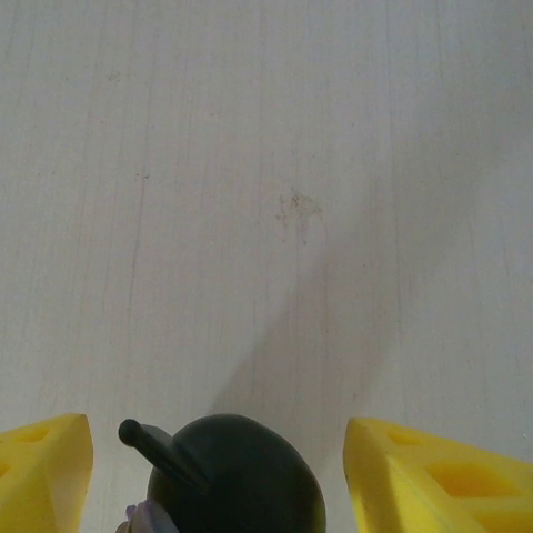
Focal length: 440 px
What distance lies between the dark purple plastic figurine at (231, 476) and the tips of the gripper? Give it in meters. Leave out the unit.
0.020

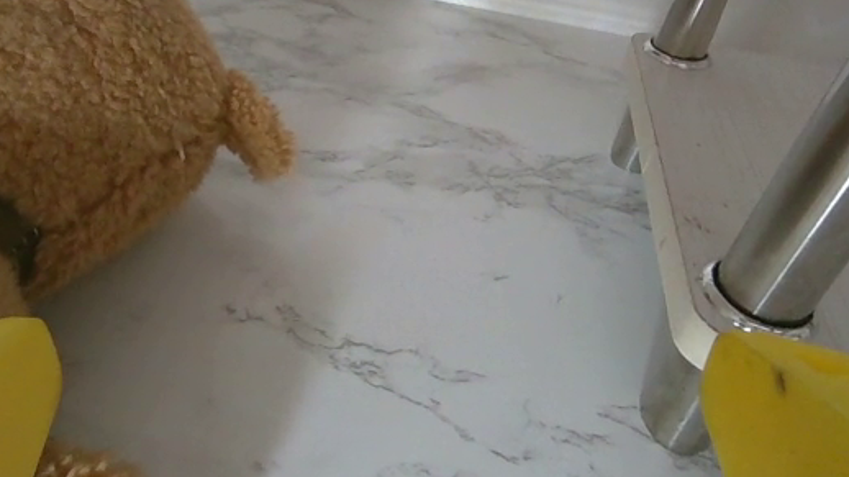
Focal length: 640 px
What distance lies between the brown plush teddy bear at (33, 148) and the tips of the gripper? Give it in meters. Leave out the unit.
0.134

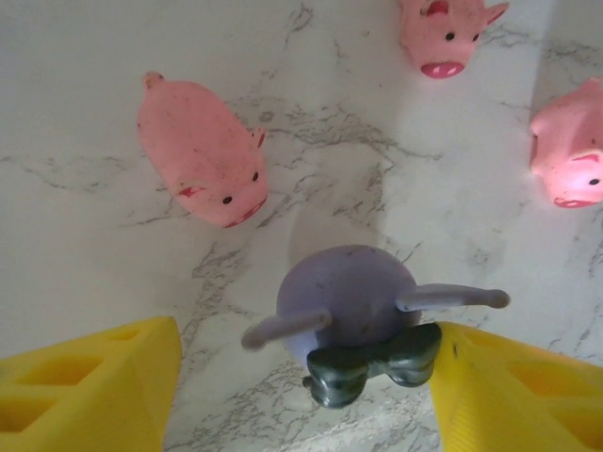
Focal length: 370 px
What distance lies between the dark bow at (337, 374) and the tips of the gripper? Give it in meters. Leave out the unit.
0.020

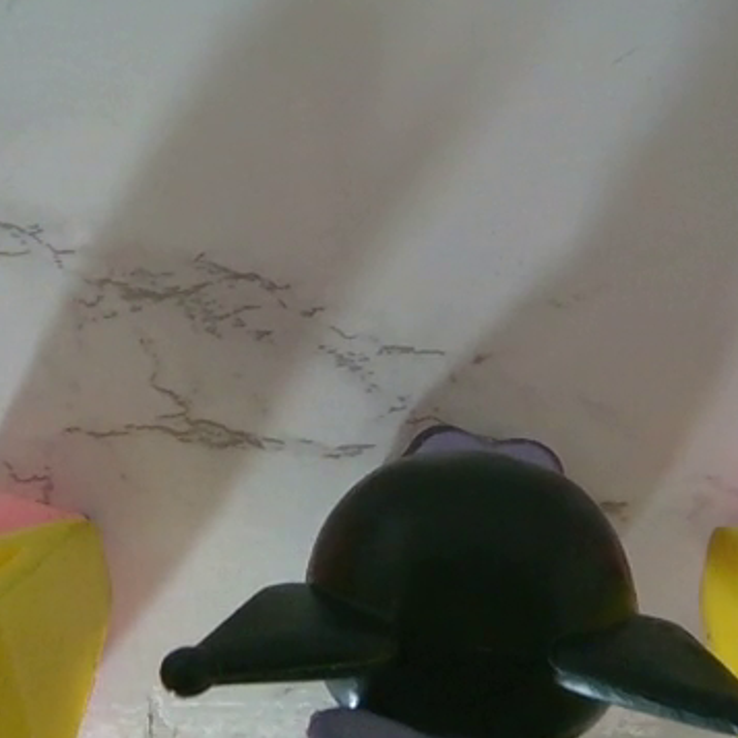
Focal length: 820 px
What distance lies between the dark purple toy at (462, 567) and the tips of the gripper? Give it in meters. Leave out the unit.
0.016

